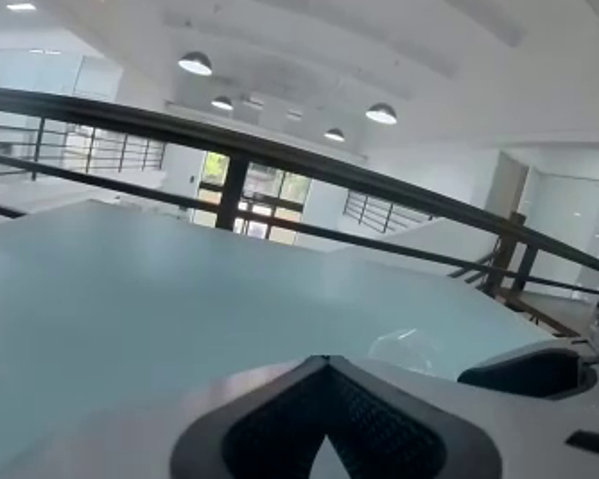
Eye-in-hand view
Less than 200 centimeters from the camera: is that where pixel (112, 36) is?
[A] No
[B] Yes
A
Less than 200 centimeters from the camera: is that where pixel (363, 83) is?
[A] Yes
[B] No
B
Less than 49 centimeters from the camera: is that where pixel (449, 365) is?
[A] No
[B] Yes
B
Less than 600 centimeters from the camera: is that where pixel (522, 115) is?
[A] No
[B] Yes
B
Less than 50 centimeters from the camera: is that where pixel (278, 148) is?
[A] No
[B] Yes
A
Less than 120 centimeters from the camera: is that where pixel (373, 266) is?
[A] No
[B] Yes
B
